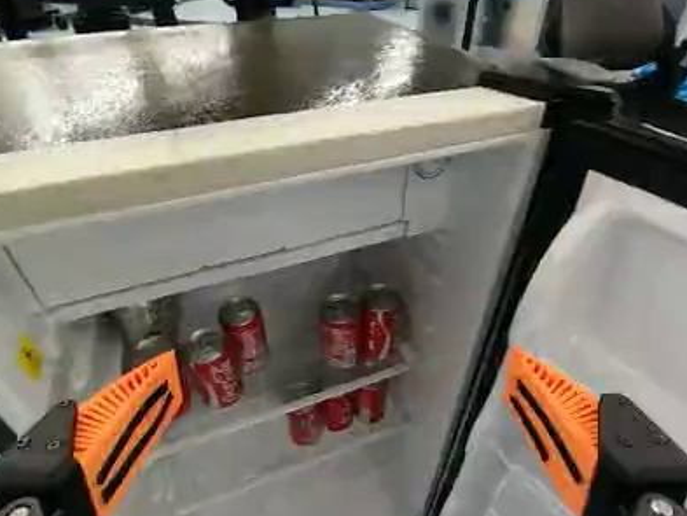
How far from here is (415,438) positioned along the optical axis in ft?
2.301

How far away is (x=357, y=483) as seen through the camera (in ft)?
2.684

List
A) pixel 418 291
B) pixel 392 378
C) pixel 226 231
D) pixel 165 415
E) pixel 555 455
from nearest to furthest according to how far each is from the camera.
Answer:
pixel 555 455 < pixel 165 415 < pixel 226 231 < pixel 418 291 < pixel 392 378

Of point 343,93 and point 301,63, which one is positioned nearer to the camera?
point 343,93

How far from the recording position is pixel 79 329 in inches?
16.22

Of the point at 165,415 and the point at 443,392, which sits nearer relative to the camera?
the point at 165,415

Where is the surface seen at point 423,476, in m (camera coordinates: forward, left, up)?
(0.711, -0.139, -0.381)

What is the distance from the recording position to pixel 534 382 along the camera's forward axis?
153 millimetres

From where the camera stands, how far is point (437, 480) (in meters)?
0.686

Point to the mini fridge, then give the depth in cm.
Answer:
[168, 79], 33.7 cm

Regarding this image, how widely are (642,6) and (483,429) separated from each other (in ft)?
4.811

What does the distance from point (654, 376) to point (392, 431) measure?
0.479 meters

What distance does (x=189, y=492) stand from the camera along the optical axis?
0.566 m

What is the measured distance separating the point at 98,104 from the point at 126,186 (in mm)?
112

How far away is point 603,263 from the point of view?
302 mm

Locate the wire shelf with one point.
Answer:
(222, 424)

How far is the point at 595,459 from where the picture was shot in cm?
11.6

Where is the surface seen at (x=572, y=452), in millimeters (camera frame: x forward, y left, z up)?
(127, -71, -60)

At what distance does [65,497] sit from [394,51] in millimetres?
419
